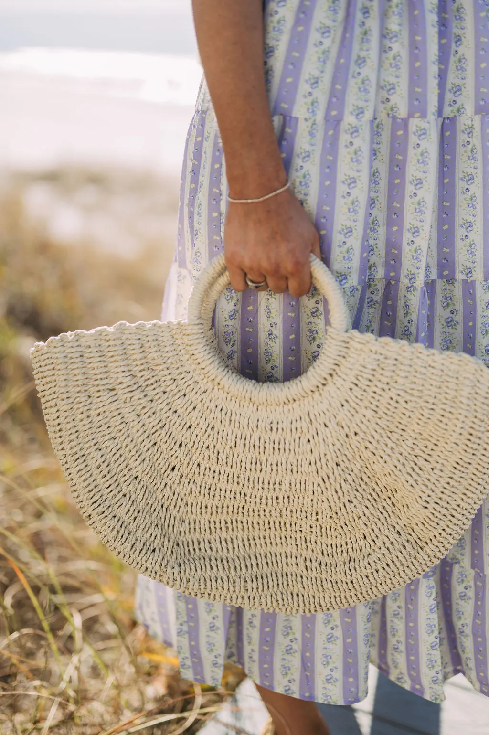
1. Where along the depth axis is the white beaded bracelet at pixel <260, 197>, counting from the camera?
89.8 cm.
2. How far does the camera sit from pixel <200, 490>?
97.0 cm.
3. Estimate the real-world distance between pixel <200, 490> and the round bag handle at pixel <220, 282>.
21.3 cm.
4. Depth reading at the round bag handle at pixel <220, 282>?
95.4 cm.
